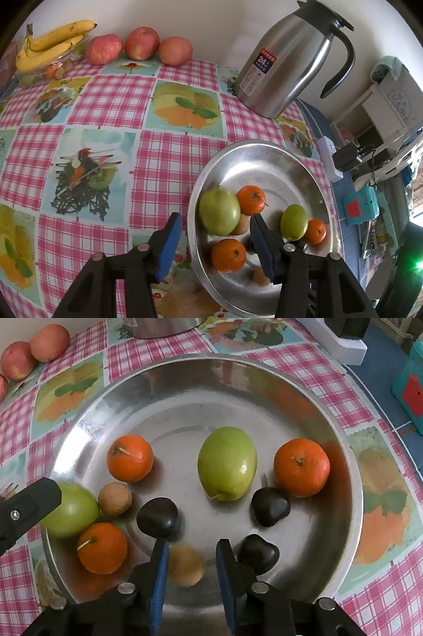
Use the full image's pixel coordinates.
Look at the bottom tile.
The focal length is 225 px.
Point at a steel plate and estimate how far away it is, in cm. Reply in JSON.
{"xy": [265, 371], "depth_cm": 15.8}
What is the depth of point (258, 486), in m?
0.16
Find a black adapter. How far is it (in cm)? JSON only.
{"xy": [340, 323], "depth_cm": 15.4}
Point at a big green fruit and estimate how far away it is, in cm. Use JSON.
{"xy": [70, 510], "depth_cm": 13.4}
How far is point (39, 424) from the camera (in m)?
0.23
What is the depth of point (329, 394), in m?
0.18
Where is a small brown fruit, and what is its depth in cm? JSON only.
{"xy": [116, 499], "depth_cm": 15.3}
